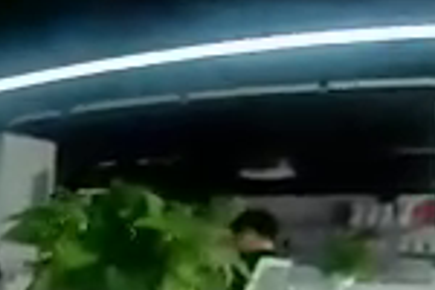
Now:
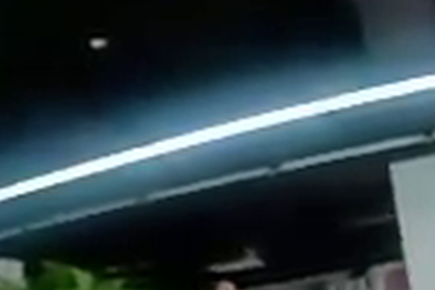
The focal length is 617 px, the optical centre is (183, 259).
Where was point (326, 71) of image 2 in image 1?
[393, 0]
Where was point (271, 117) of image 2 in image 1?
[330, 36]
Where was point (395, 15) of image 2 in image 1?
out of view
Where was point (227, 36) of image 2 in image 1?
out of view
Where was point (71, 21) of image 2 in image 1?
out of view
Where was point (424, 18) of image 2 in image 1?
out of view
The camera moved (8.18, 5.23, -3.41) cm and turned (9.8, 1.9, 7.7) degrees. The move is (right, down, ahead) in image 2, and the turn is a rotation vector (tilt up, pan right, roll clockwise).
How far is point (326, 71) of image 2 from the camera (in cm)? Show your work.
Same point in image 1: (393, 0)
Lens distortion: too large to triangulate
Estimated depth ≈ 359.3 cm
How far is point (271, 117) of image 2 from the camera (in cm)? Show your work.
Same point in image 1: (330, 36)
Lens distortion: too large to triangulate
Estimated depth ≈ 391.3 cm
